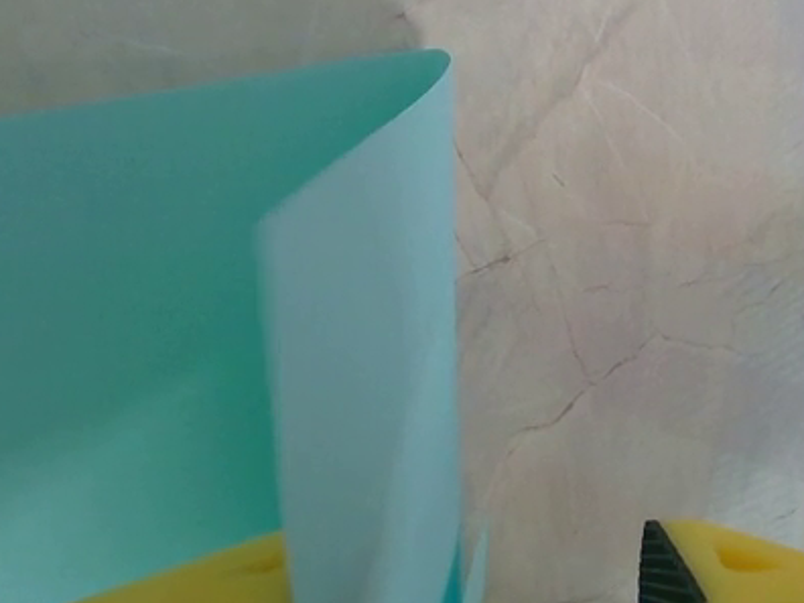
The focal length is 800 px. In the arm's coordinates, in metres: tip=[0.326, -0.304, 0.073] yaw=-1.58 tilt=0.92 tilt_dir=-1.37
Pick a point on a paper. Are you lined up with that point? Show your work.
Paper: pixel (65, 403)
Going straight down, the gripper lands at: (229, 427)
Offset right in the image: about -0.022 m
Offset up in the image: about 0.013 m
Image right, in the arm's axes = (cos(yaw), sin(yaw)) = (cos(-1.58), sin(-1.58)) = (-0.009, -1.000)
Image up, in the arm's axes = (-sin(yaw), cos(yaw)) = (1.000, -0.009)
Move = offset right * image right + offset up * image up = -0.022 * (-0.009, -1.000) + 0.013 * (1.000, -0.009) = (0.013, 0.022) m
Goal = tip + move = (0.326, -0.304) + (0.013, 0.022) = (0.339, -0.282) m
Distance to move = sqrt(0.013^2 + 0.022^2) = 0.026 m
Lined up (within 0.02 m)? 0.026 >= 0.02, so no
